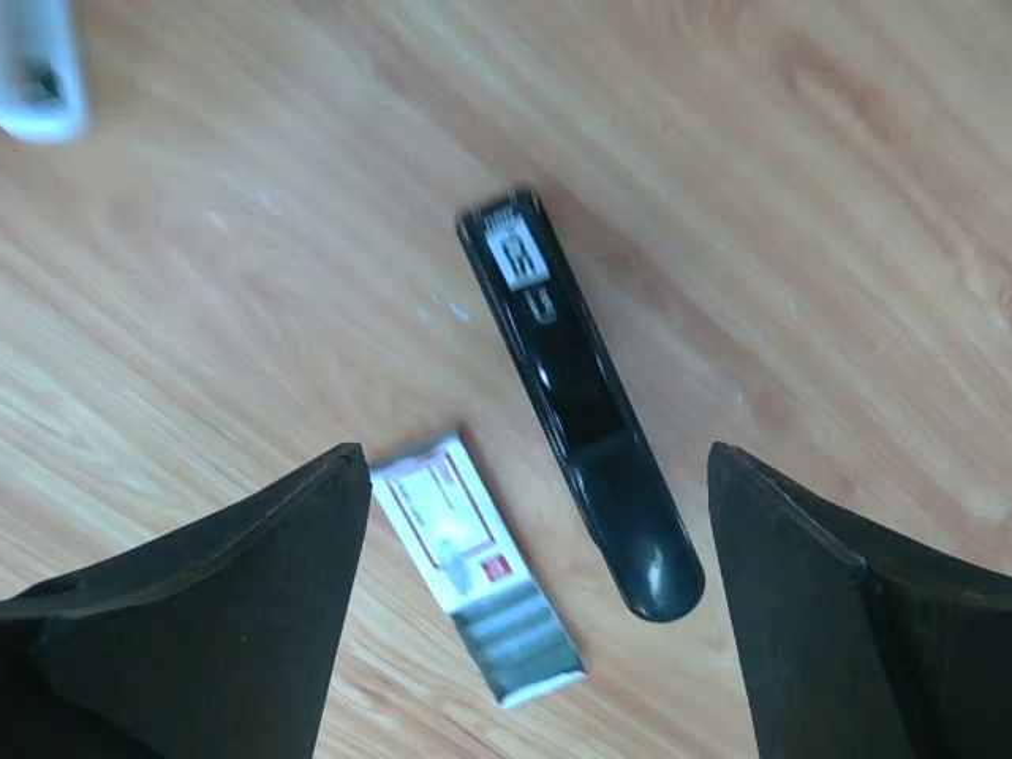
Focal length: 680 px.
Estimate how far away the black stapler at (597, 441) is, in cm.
21.5
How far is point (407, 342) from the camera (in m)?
0.256
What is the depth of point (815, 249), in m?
0.259
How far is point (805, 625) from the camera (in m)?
0.091
